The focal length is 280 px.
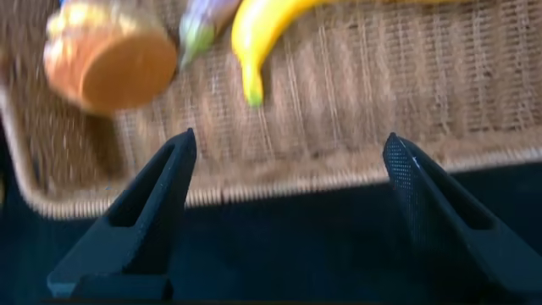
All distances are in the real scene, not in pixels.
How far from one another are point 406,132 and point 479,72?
0.070m

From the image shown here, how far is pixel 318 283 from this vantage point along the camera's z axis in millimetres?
241

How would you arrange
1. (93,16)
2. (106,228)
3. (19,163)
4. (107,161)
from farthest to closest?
(107,161)
(19,163)
(93,16)
(106,228)

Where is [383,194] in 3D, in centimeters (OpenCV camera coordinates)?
(9.5, 3.3, 22.9)

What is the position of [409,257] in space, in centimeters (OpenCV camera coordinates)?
(12.0, 8.7, 23.2)

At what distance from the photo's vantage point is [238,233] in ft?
0.797

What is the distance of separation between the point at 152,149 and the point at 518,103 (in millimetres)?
295

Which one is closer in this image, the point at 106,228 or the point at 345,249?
the point at 106,228

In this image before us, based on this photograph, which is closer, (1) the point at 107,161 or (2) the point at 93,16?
(2) the point at 93,16

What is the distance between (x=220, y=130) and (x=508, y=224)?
248 millimetres

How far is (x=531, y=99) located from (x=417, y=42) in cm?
9.7

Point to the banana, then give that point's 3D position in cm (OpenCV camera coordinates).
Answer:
[262, 38], at (-0.4, -8.5, 20.0)

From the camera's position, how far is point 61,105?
0.672 feet

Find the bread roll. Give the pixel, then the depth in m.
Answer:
(106,59), 0.160 m

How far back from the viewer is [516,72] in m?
0.207

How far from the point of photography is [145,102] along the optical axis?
0.214 m

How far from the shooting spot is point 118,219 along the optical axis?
0.083 metres

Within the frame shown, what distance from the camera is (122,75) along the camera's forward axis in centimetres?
17.7

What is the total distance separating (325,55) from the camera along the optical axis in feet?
0.702
